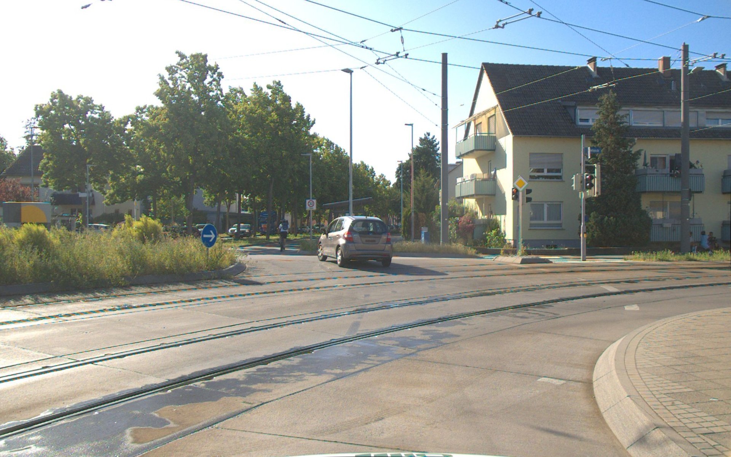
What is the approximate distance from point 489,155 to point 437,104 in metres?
11.5

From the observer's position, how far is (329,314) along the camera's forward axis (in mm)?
9913

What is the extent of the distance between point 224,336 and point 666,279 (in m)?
12.2

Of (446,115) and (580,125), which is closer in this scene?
(446,115)

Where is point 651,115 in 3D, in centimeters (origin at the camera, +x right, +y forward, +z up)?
(1722, 3786, 644)

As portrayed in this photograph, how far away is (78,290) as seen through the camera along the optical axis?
1263 centimetres

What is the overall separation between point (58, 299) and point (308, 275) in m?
6.35

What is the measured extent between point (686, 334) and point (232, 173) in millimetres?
42445

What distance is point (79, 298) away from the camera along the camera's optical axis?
11423 millimetres

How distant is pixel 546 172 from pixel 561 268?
18804 millimetres

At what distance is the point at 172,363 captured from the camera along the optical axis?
6600 millimetres

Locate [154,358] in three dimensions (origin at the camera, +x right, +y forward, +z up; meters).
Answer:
(-2.37, 6.69, -1.39)

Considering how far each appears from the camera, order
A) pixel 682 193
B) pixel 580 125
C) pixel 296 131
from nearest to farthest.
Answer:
pixel 682 193
pixel 580 125
pixel 296 131

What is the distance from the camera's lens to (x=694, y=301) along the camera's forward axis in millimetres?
11846

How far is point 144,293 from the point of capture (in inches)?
490

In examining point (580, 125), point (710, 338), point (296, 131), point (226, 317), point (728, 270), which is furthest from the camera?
point (296, 131)

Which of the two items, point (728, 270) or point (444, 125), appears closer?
point (728, 270)

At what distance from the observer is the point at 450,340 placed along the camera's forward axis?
26.6ft

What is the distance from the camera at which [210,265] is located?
15.7m

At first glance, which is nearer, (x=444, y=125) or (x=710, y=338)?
(x=710, y=338)

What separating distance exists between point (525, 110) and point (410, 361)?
33.5 metres

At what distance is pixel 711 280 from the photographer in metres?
15.4

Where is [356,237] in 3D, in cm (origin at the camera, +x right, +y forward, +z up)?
(-44, 1843, -37)
